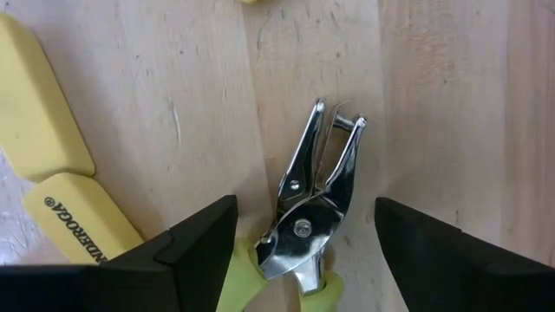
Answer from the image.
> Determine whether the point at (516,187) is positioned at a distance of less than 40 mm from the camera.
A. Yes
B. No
B. No
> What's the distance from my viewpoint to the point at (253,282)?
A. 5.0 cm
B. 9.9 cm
B. 9.9 cm
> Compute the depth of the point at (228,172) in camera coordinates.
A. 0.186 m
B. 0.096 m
B. 0.096 m
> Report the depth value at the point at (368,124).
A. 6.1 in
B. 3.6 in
B. 3.6 in
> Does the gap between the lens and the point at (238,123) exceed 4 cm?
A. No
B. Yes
B. Yes
